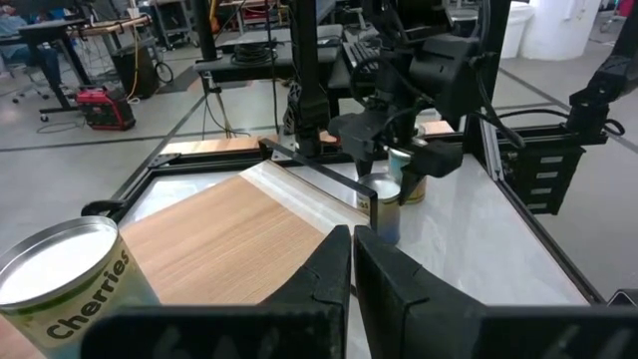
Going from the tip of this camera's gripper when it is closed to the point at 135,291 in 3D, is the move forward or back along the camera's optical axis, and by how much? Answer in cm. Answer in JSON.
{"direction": "forward", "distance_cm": 9.2}

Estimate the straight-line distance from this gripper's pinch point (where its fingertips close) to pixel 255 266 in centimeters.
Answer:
20.4

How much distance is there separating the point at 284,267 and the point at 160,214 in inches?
6.96

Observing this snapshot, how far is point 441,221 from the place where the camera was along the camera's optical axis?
0.532m

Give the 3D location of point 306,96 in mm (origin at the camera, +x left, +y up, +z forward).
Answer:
(30, 168, 631)

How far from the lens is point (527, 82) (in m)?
3.304

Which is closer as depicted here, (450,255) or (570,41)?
(450,255)

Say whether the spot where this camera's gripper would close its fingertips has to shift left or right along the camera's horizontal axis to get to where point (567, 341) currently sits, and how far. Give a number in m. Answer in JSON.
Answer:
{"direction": "right", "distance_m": 0.018}

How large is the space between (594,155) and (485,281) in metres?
2.316

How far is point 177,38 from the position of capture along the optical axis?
561.8 centimetres

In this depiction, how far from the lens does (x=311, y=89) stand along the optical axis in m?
0.628

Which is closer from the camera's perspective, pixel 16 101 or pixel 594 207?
pixel 594 207

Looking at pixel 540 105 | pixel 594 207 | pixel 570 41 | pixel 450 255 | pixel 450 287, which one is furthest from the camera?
pixel 570 41

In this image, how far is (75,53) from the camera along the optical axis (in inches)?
137.54

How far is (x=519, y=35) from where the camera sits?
3.741m

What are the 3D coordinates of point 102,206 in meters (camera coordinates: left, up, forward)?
(0.422, -0.047, 0.614)

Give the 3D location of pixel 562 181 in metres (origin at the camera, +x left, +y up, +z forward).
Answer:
(-0.547, 0.001, 0.726)

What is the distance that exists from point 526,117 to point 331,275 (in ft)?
3.029

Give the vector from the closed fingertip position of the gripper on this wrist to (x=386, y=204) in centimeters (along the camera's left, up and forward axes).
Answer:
(-7.9, -1.2, 33.6)

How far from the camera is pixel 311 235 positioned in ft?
1.049

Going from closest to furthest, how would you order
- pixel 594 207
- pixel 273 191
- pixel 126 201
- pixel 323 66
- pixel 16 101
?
pixel 273 191 < pixel 126 201 < pixel 323 66 < pixel 594 207 < pixel 16 101

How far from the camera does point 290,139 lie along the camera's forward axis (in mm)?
803

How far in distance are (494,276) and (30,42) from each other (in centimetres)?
445.5

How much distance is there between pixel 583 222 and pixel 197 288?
6.435ft

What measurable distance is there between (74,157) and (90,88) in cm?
86.1

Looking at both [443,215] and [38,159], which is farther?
[38,159]

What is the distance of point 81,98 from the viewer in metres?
3.128
